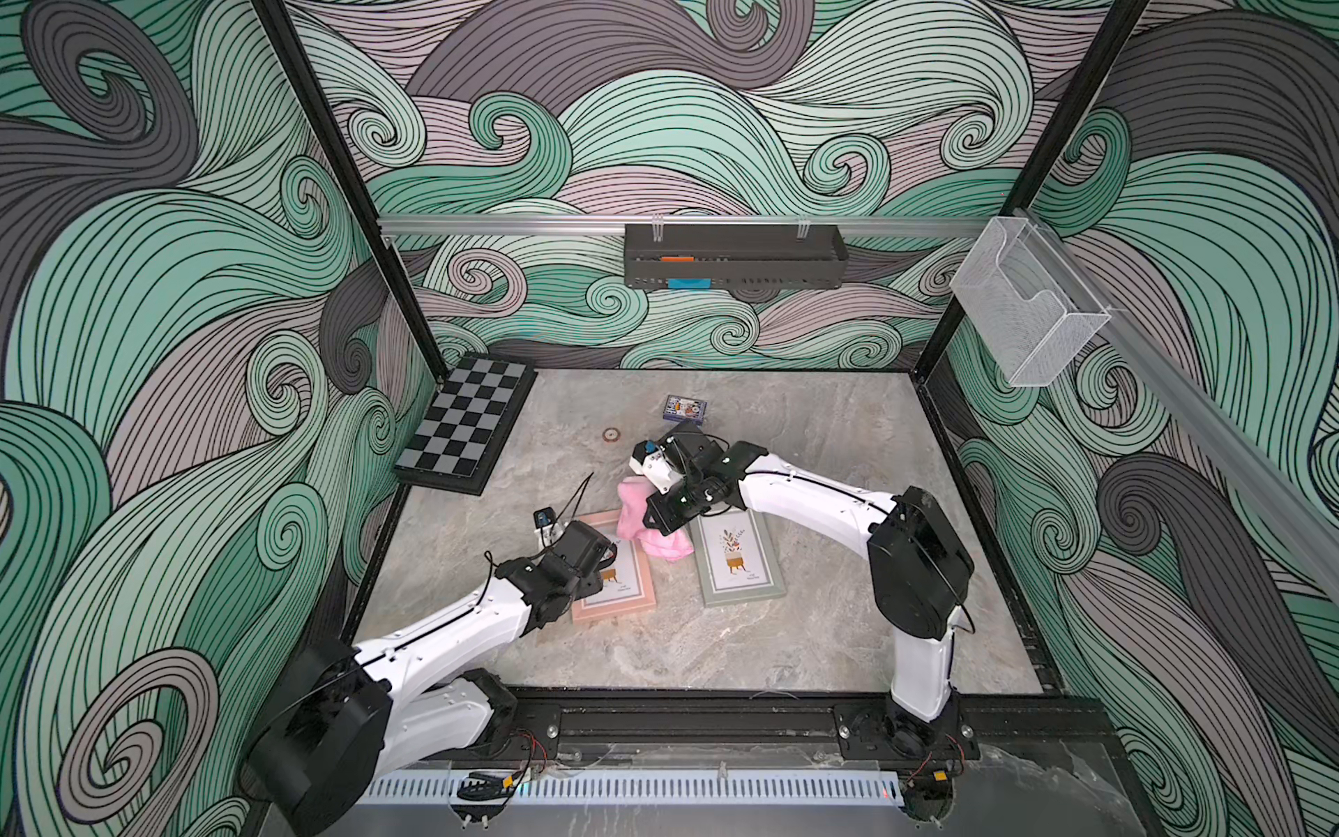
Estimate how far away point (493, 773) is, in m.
0.74
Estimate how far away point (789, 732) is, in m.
0.76
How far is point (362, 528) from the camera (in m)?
0.96
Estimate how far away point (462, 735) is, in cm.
60.0
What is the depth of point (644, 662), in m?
0.81
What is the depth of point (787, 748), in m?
0.73
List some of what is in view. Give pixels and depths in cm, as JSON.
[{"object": "black and grey chessboard", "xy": [456, 446], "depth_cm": 104.6}]
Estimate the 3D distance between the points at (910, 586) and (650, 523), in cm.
45.4
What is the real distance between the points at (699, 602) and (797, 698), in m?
0.21
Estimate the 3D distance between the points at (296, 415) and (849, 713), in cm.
96.3
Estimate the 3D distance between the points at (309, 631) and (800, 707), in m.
0.79
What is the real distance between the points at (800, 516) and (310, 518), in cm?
76.5
